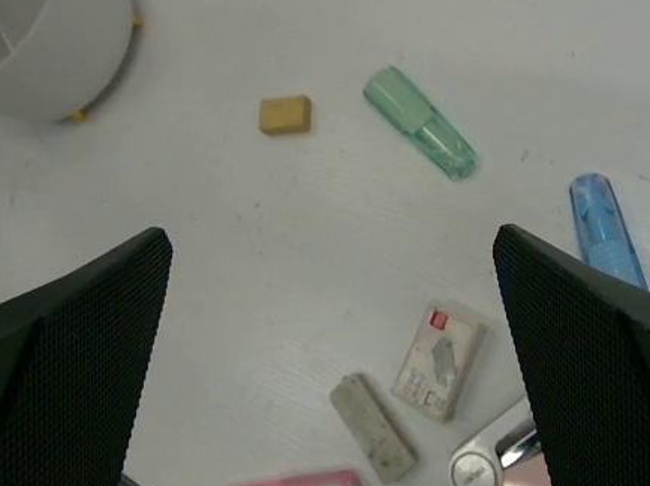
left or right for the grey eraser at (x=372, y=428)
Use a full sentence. In the photo, the grey eraser at (x=372, y=428) is found to the right of the gripper.
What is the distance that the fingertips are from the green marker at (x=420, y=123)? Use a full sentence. The gap between the jaw tips and the green marker at (x=420, y=123) is about 0.207 metres.
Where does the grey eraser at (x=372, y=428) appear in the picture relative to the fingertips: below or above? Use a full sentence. The grey eraser at (x=372, y=428) appears below the fingertips in the picture.
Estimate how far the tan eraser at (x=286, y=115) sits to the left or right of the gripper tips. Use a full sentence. The left-right offset of the tan eraser at (x=286, y=115) with respect to the end effector is 0.032 metres left.
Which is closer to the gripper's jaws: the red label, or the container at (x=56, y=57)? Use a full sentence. Among the red label and the container, the end effector's fingertips are closer to the red label.
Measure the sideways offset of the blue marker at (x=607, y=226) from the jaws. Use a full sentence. The TCP must translate sideways to align with the blue marker at (x=607, y=226), by 0.135 metres right.
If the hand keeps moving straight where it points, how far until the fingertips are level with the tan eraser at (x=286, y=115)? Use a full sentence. The axial distance from the jaws to the tan eraser at (x=286, y=115) is 0.185 metres.
